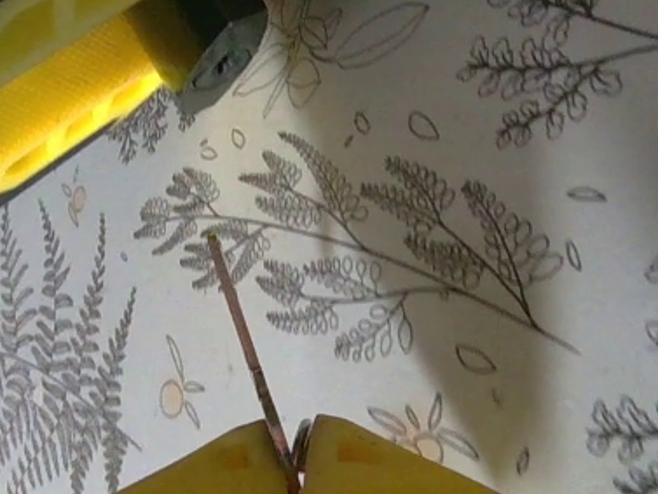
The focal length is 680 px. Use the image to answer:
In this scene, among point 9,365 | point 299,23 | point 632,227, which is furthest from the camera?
point 9,365

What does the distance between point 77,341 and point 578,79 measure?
14.3 cm

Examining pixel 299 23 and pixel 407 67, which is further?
pixel 299 23

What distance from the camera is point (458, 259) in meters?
0.103

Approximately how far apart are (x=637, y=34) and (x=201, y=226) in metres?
0.093

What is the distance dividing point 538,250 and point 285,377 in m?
0.053

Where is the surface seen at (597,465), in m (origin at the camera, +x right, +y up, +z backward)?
(0.032, -0.026, -0.086)

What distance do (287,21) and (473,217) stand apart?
0.202 feet

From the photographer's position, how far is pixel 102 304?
0.175m

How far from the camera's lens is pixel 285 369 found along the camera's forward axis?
0.411 feet

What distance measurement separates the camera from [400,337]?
0.109 meters

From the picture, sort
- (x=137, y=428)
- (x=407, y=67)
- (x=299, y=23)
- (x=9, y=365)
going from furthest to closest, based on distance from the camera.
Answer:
(x=9, y=365)
(x=137, y=428)
(x=299, y=23)
(x=407, y=67)

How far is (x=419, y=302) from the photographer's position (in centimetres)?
10.7

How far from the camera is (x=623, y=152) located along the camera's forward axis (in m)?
0.088

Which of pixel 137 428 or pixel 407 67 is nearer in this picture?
pixel 407 67

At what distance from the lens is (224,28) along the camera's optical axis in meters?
0.097

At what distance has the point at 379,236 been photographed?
11.4 centimetres

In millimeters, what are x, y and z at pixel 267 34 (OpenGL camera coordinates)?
(-13, 45, -140)

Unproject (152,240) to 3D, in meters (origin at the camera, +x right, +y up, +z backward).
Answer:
(-0.042, 0.002, -0.162)

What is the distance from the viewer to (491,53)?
10.3 cm

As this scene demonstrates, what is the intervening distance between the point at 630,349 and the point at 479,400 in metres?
0.022

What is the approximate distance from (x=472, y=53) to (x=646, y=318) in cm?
4.6

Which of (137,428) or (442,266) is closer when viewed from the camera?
(442,266)
